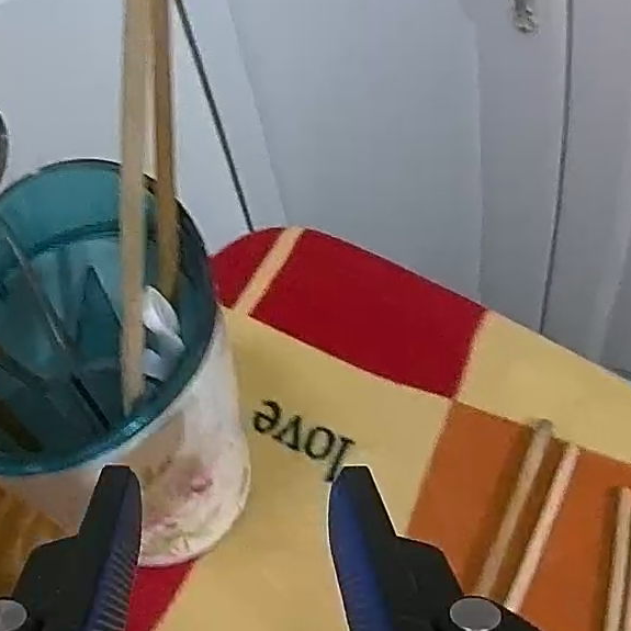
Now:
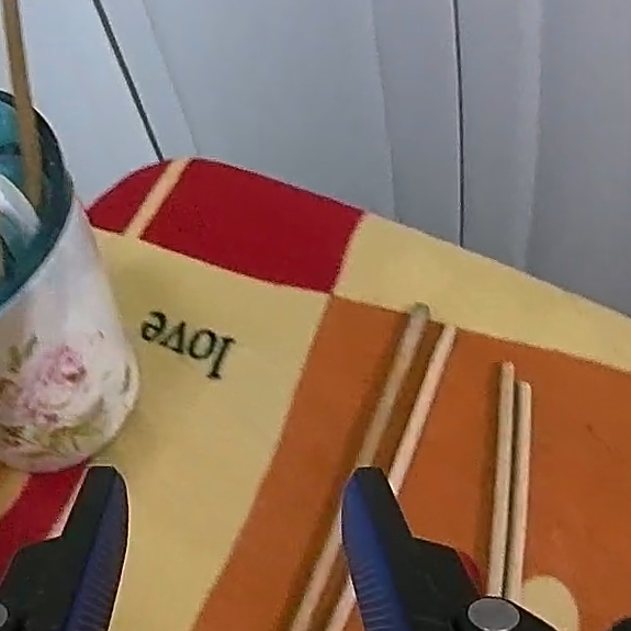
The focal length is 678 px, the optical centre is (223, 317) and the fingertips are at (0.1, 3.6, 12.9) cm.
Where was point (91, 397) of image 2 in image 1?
[203, 492]
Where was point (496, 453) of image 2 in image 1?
[610, 580]
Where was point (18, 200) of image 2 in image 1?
[169, 315]
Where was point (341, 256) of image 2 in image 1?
[464, 358]
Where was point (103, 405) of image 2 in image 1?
[215, 501]
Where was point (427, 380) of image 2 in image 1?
[549, 501]
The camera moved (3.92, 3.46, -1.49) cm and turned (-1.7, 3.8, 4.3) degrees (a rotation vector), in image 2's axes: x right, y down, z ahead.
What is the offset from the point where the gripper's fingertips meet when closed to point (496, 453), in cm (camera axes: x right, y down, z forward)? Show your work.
Same point in image 1: (610, 580)
Lens distortion: too large to triangulate
Depth by eye: about 26.1 cm
Right of the camera: about 11.3 cm
Down from the camera: about 5.7 cm
Offset = (right, down, depth) - fingertips = (11.3, 5.7, 26.1) - (0.1, 3.6, 12.9) = (11.2, 2.1, 13.2) cm
Between the fingers? no
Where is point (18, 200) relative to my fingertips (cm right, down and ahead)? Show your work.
Same point in image 1: (169, 315)
Lens distortion: too large to triangulate
Depth by eye: about 22.3 cm
Right of the camera: about -7.1 cm
Down from the camera: about -4.0 cm
Offset = (right, down, depth) - fingertips = (-7.1, -4.0, 22.3) - (0.1, 3.6, 12.9) = (-7.2, -7.6, 9.4) cm
Between the fingers? no
